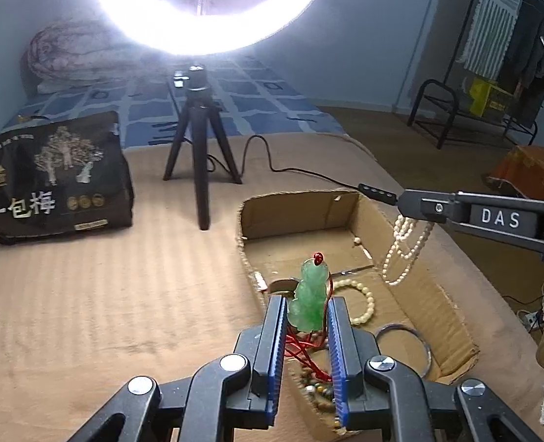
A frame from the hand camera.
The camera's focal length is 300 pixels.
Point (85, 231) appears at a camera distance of 357 millimeters.
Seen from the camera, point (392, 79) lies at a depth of 1863 millimeters.
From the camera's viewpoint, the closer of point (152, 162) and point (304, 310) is point (304, 310).
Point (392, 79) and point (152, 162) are 1947 millimeters apart.
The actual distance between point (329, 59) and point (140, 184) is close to 1631 millimeters.
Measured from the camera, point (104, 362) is 234 millimeters away.
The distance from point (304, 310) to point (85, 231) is 357 millimeters.
